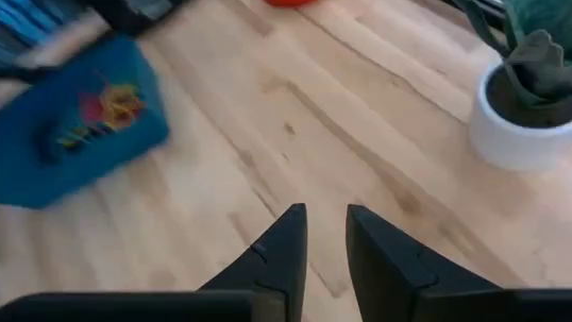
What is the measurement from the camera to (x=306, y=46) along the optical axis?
504 mm

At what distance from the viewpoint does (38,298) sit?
0.116 ft

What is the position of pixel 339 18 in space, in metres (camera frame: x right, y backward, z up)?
(0.080, -0.509, 0.211)

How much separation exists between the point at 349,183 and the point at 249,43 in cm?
29.0

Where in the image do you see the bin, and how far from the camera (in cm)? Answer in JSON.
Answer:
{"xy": [72, 128], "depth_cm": 56.7}

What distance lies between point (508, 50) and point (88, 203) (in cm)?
52.8

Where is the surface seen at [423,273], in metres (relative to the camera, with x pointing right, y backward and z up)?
(0.026, -0.063, -0.021)

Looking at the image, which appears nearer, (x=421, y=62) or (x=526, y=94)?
(x=526, y=94)

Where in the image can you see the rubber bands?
[104, 117]

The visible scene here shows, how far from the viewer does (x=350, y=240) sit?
3.89 inches

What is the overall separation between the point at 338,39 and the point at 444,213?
28.3cm

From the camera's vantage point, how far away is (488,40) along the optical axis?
0.256 m

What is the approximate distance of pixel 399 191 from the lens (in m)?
0.368

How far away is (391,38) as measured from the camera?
46.3cm

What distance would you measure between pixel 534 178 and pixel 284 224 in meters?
0.347

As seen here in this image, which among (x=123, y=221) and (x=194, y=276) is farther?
(x=123, y=221)

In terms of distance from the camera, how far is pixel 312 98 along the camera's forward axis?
0.459 meters

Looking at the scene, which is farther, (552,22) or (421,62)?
(421,62)

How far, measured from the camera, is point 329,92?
0.454m
